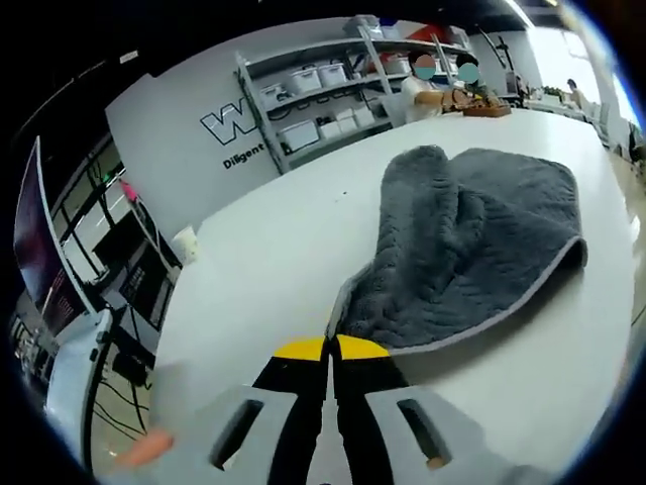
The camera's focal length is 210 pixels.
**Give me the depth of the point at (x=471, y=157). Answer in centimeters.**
Approximately 39.9 cm.

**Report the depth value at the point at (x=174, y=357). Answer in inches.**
It's roughly 9.2 in from the lens.

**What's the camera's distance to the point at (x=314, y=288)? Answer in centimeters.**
Looks like 26.9 cm.

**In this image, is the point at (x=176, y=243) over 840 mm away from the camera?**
Nope

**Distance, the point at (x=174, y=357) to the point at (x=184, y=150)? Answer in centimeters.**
Around 254.5 cm.

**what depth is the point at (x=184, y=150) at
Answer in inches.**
Close to 75.6 in.

